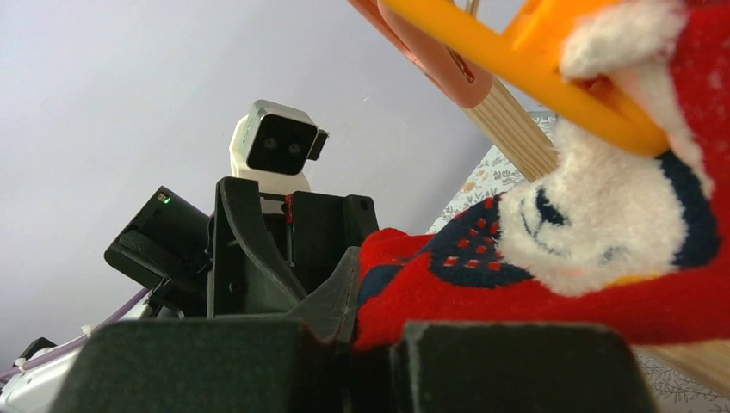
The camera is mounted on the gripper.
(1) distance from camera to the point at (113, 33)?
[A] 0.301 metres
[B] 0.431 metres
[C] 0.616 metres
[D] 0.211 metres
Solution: [C] 0.616 metres
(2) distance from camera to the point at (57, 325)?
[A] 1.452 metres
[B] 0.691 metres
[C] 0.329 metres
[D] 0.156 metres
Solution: [B] 0.691 metres
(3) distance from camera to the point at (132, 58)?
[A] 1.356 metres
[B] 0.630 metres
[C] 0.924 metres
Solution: [B] 0.630 metres
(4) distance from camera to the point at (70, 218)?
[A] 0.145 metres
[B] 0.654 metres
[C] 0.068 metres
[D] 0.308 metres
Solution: [B] 0.654 metres
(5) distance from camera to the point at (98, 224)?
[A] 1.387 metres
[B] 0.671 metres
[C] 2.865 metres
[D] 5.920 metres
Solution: [B] 0.671 metres
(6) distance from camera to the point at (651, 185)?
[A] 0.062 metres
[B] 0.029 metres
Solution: [A] 0.062 metres
